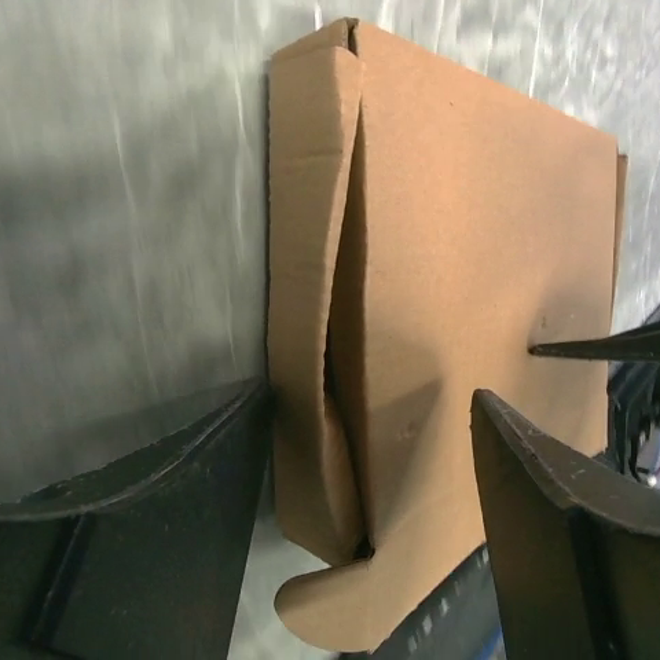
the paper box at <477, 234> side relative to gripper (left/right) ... right
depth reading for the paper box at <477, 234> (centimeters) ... 17
